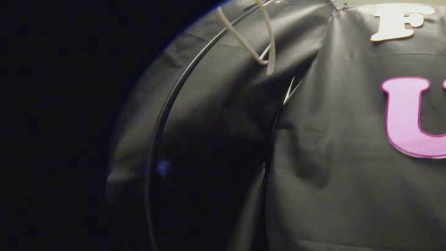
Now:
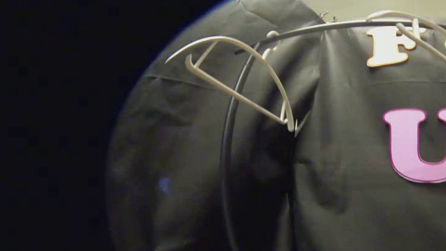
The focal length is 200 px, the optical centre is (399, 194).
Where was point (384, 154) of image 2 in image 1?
[380, 125]
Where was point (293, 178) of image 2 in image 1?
[273, 145]
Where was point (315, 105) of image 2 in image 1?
[310, 72]
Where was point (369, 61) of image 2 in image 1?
[373, 36]
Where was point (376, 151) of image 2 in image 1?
[370, 121]
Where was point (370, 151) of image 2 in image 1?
[362, 119]
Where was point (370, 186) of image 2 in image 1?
[358, 158]
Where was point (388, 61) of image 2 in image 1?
[393, 36]
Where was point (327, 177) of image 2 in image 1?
[310, 146]
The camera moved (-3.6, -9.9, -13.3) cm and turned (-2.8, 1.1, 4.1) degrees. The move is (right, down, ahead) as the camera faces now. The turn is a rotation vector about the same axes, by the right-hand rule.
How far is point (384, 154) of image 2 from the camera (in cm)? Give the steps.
Same point in image 1: (380, 125)
Lens distortion: too large to triangulate
Depth ≈ 65.4 cm
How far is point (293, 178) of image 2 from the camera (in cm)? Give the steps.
Same point in image 1: (273, 145)
Lens distortion: too large to triangulate
Depth ≈ 62.8 cm
